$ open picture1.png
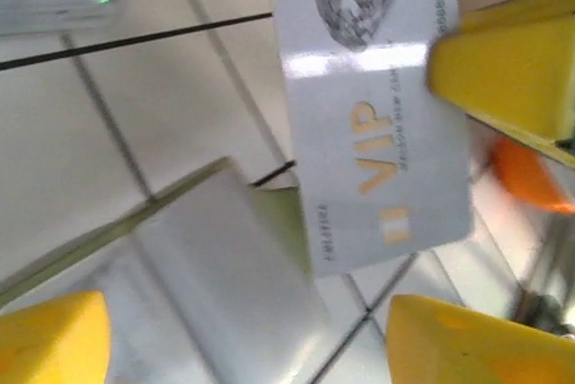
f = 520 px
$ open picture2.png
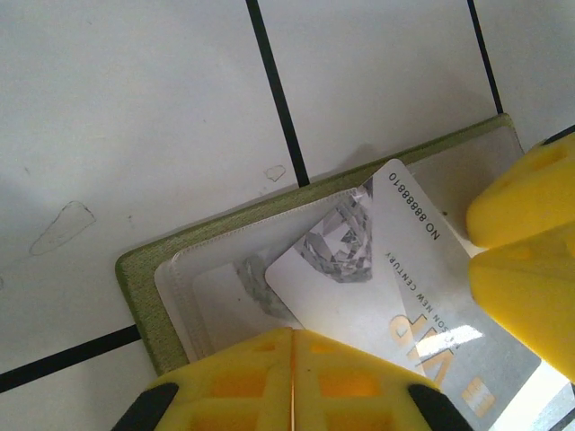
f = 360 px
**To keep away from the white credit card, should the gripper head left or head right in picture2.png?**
Left

